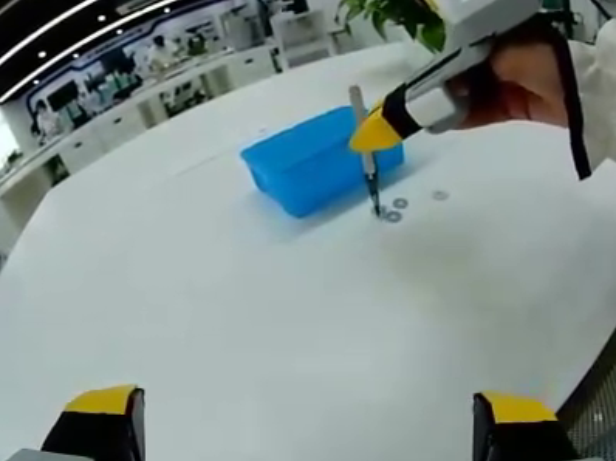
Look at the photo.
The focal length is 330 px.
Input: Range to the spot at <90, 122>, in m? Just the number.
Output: 2.088
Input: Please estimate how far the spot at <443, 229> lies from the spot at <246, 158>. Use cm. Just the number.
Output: 23.0
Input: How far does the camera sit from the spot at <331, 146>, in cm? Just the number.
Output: 43.9
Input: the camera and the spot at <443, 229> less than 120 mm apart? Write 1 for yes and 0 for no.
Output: 0
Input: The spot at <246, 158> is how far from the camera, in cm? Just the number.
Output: 37.0
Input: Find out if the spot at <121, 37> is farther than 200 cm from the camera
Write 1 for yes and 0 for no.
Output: 1
